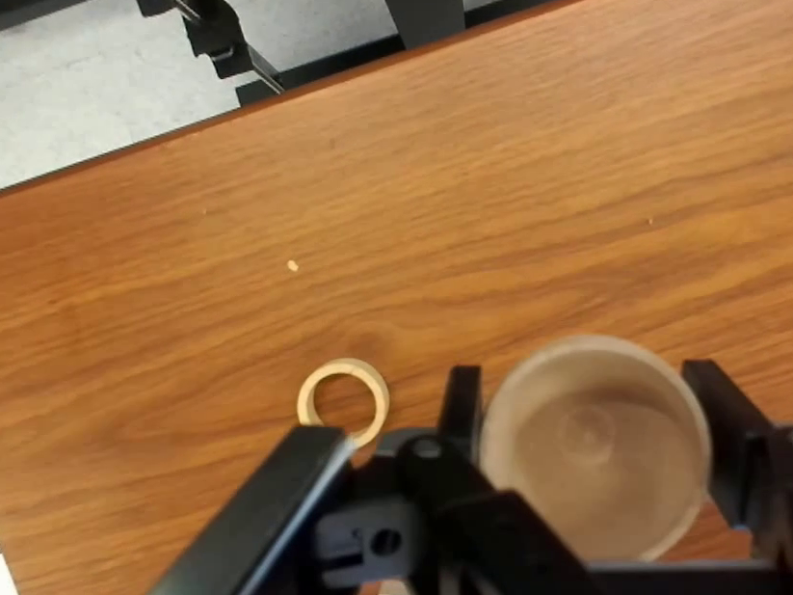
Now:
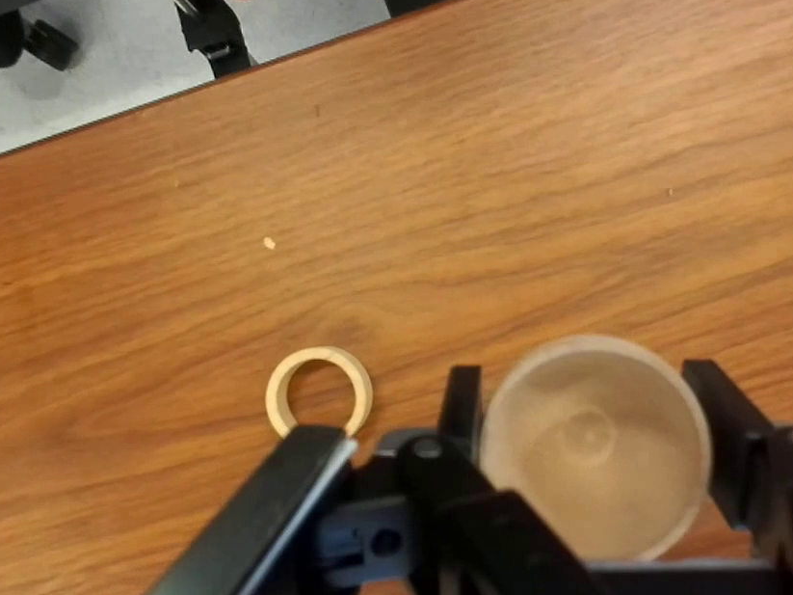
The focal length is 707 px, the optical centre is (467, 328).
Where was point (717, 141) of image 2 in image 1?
[693, 176]
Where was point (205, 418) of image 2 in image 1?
[242, 420]
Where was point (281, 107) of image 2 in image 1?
[299, 140]
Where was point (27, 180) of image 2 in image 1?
[63, 207]
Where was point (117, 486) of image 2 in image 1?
[166, 479]
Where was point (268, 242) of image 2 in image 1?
[291, 265]
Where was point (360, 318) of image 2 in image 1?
[377, 333]
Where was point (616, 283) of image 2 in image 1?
[602, 301]
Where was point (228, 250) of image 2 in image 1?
[256, 272]
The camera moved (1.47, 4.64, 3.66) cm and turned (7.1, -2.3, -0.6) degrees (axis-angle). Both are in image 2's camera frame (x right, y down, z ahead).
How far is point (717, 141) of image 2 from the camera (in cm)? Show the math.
Same point in image 1: (693, 176)
Lens distortion: small
Without the rotation = (693, 176) rotated by (-7.1, 2.3, 0.6) degrees = (721, 267)
Shift in y = 267 - 141 = 126 px
Pixels from centre = 267 - 328 = -61 px
Depth = (focal length * move down - pixels from centre * move ahead) / shift = (707 * 4.64 - (-61) * 3.66) / 126 = (3280.48 - (-223.26)) / 126 = 3503.74 / 126 = 27.8 cm
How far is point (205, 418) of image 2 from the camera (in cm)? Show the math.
Same point in image 1: (242, 420)
Lens distortion: small
Without the rotation = (242, 420) rotated by (-7.1, 2.3, 0.6) degrees = (267, 507)
Shift in y = 507 - 418 = 89 px
Pixels from centre = 507 - 328 = 179 px
Depth = (focal length * move down - pixels from centre * move ahead) / shift = (707 * 4.64 - 179 * 3.66) / 89 = (3280.48 - 655.14) / 89 = 2625.34 / 89 = 29.5 cm
